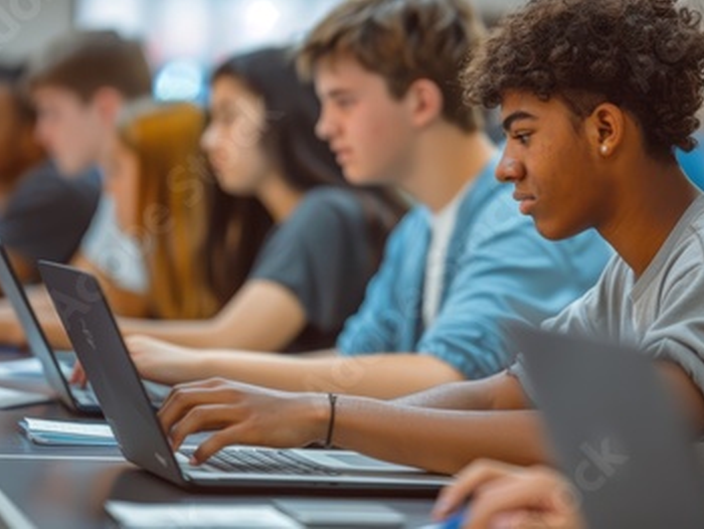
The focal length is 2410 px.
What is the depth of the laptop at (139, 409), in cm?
199.9
